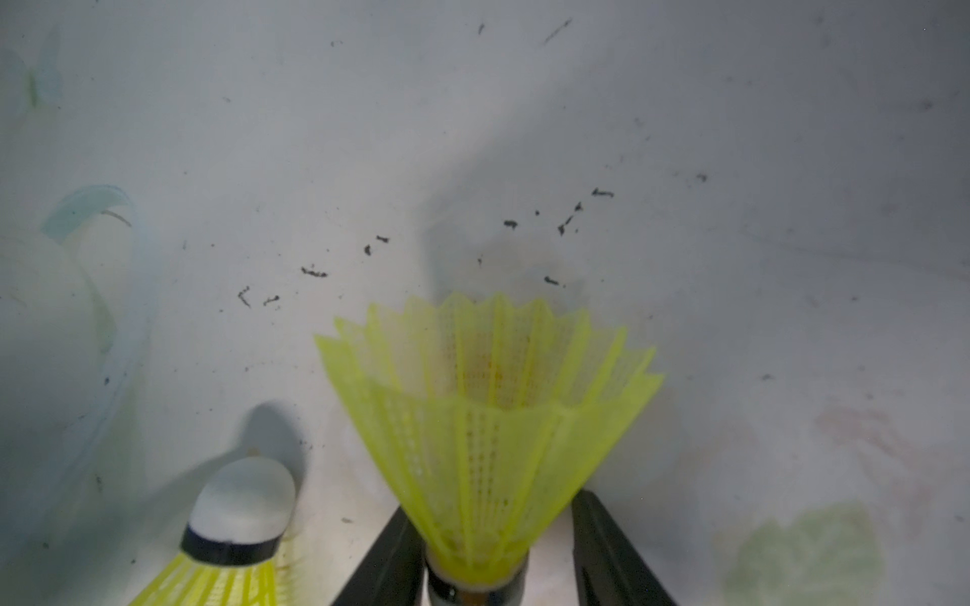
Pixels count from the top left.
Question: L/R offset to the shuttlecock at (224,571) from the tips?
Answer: Left: 8.2 centimeters

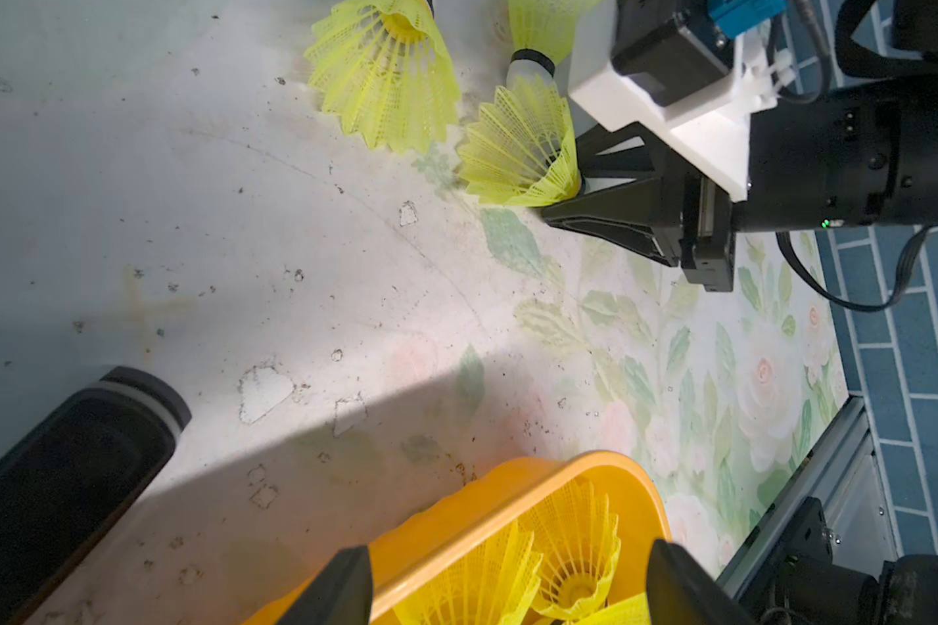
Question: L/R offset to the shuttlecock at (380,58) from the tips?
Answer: Left: 5.9 centimeters

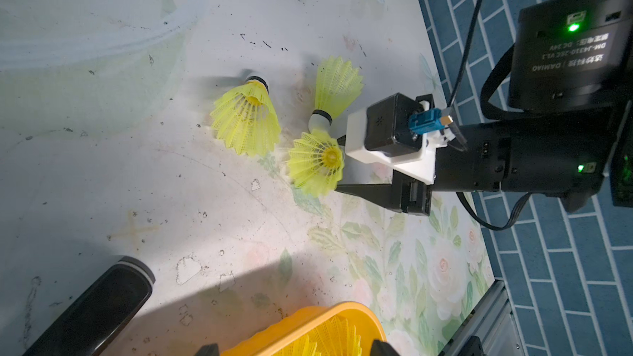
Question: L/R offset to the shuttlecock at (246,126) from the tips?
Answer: Left: 4.8 centimeters

